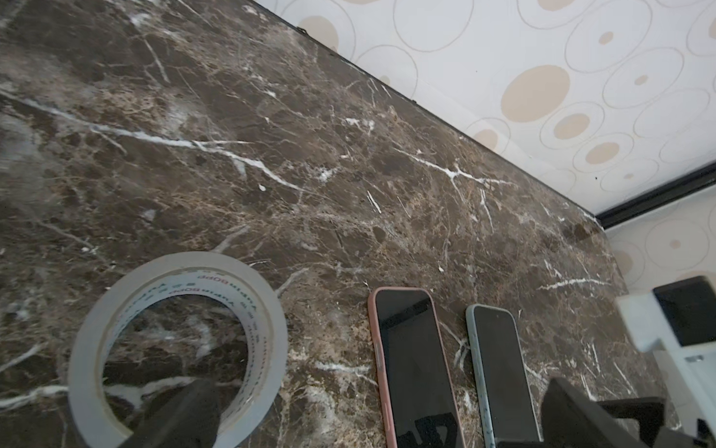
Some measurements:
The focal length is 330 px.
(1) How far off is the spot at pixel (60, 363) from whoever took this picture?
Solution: Roughly 17.7 centimetres from the viewpoint.
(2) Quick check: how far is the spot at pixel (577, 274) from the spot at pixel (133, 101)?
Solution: 64.1 centimetres or so.
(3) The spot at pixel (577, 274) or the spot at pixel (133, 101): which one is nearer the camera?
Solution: The nearer one is the spot at pixel (133, 101).
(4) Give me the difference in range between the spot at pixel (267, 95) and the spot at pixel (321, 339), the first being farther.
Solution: The spot at pixel (267, 95) sits 6.9 centimetres further back.
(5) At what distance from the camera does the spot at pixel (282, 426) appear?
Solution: It's about 21.9 centimetres away.
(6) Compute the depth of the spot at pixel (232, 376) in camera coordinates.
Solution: The camera is 21.5 centimetres from the spot at pixel (232, 376).
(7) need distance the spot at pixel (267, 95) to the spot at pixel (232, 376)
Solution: My estimate is 23.8 centimetres.
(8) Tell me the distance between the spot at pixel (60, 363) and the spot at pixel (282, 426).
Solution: About 12.5 centimetres.
